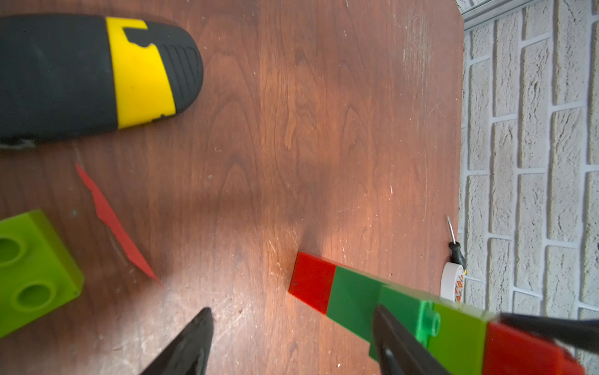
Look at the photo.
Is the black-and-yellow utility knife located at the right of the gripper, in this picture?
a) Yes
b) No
b) No
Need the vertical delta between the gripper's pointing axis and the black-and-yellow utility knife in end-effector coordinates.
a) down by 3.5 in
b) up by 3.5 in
b) up by 3.5 in
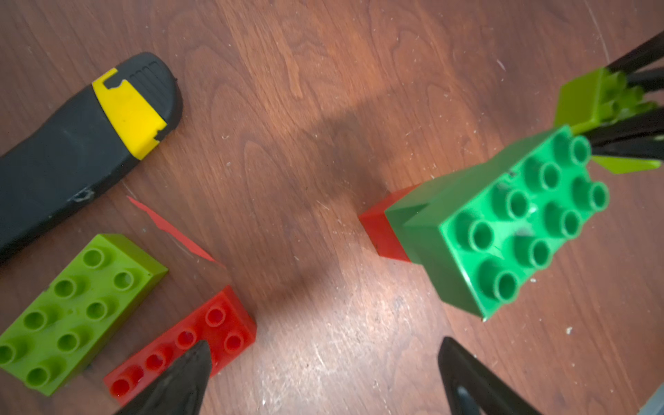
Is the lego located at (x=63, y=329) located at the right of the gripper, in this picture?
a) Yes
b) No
b) No
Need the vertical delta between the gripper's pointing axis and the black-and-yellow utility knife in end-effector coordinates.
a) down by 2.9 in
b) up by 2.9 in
b) up by 2.9 in
